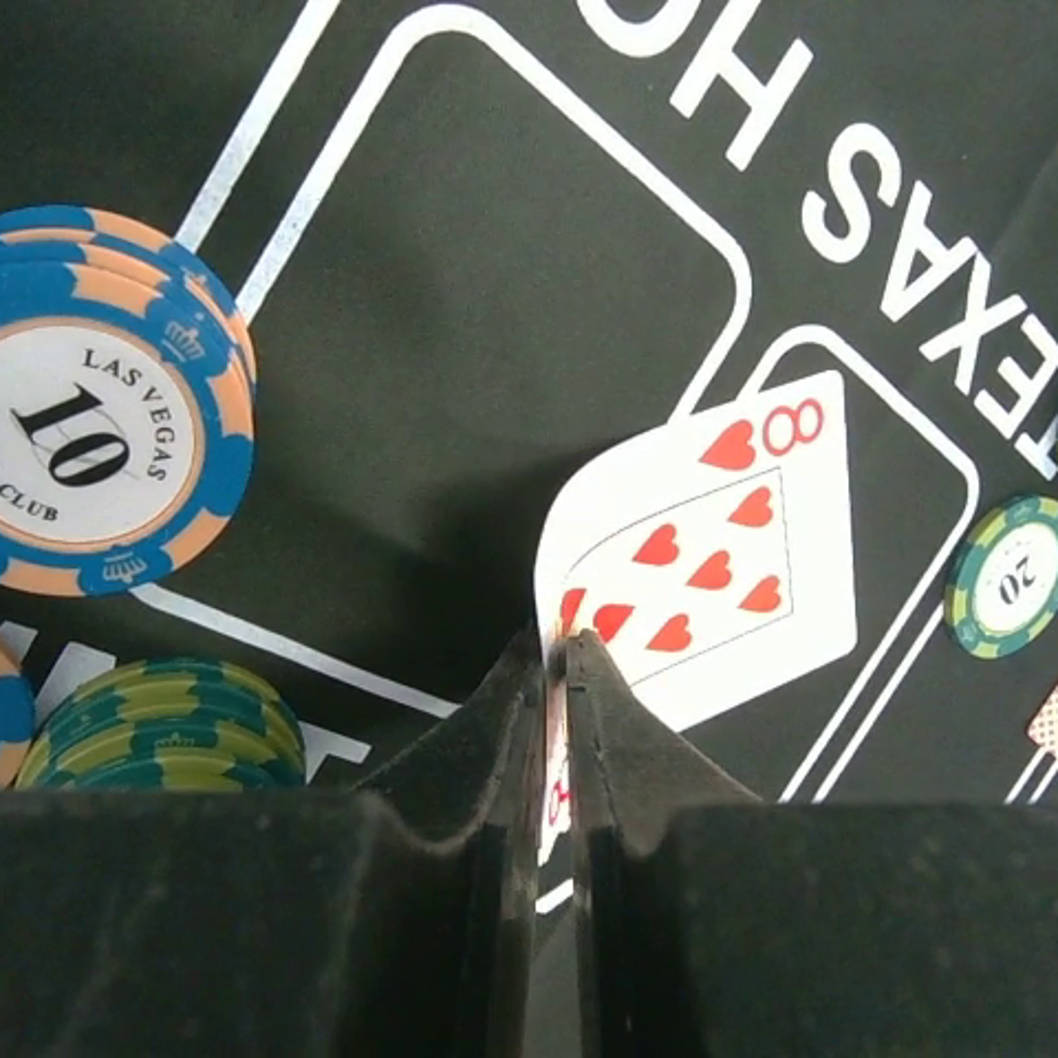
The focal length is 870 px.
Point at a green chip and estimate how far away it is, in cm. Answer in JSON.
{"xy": [1010, 578], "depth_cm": 19.8}
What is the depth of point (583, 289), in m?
0.135
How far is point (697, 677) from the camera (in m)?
0.170
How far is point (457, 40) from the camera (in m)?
0.116
